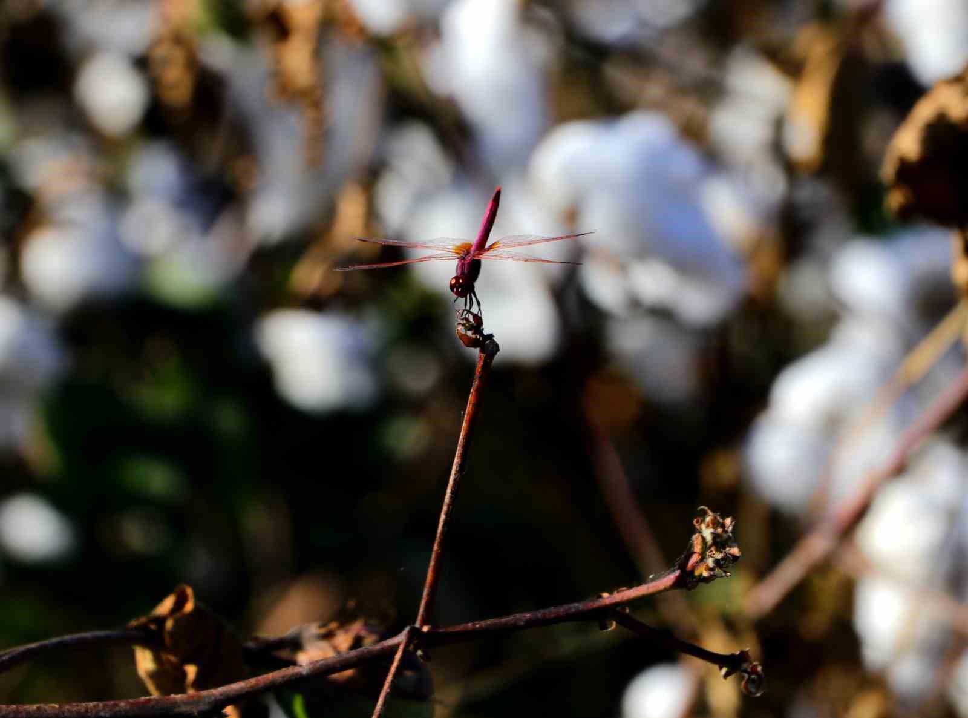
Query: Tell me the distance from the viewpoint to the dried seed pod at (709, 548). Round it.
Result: I'd say 34 centimetres.
